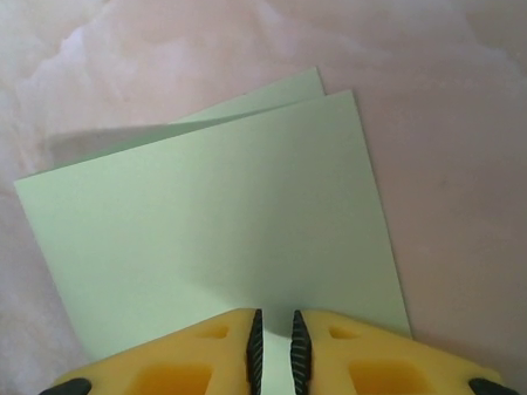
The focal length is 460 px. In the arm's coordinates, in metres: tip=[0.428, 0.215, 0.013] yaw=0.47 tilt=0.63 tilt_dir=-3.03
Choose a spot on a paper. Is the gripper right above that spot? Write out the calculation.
Paper: at (253, 210)
Where the gripper would land: (285, 327)
Error right in the image ≈ -0.008 m
Error up in the image ≈ 0.024 m
Image right, in the arm's axes = (cos(yaw), sin(yaw)) = (cos(0.47), sin(0.47)) = (0.892, 0.453)
Image up, in the arm's axes = (-sin(yaw), cos(yaw)) = (-0.453, 0.892)
Move = error right × image right + error up × image up = -0.008 × (0.892, 0.453) + 0.024 × (-0.453, 0.892) = (-0.018, 0.018) m
Goal = tip + move = (0.428, 0.215) + (-0.018, 0.018) = (0.410, 0.233) m
Distance to move = √((-0.018)² + 0.018²) = 0.025 m
Lined up (within 0.02 m)? 0.025 ≥ 0.02, so no
